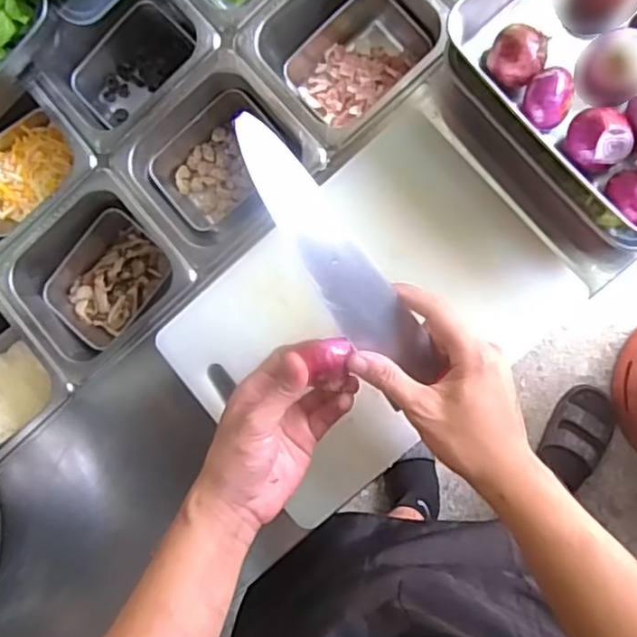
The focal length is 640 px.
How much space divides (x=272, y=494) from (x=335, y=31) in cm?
50.8

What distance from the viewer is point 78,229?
0.696 meters

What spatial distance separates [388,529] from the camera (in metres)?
0.803

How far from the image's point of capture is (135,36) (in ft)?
2.569

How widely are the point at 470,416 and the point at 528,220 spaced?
233 millimetres

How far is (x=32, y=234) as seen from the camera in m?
0.670

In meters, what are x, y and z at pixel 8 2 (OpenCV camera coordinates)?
(-0.317, -0.323, 0.641)

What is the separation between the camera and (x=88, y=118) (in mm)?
680

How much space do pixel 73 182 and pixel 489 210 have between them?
16.59 inches

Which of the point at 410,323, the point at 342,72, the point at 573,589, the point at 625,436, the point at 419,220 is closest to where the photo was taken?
the point at 573,589

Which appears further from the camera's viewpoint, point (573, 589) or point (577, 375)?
point (577, 375)

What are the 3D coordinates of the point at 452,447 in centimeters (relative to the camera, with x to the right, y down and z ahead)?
(9.1, 8.8, 44.1)

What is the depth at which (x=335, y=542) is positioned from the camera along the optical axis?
749 millimetres

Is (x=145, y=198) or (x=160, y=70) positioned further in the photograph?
(x=160, y=70)

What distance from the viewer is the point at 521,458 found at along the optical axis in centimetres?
43.5

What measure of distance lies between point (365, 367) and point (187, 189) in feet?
1.258

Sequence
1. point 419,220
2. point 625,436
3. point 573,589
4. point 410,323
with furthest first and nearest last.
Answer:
1. point 625,436
2. point 419,220
3. point 410,323
4. point 573,589

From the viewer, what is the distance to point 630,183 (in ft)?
1.657

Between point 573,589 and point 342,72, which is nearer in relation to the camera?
point 573,589

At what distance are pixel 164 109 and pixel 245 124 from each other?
0.957 feet

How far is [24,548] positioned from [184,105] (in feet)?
1.619

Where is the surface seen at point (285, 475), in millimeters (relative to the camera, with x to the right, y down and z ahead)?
(-26, 120, 491)

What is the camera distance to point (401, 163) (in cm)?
61.3
